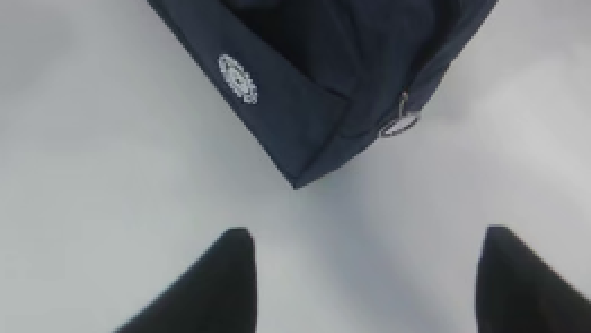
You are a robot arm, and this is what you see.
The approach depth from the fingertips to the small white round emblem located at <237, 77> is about 207 mm.
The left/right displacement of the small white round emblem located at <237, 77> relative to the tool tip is 68 mm to the left.
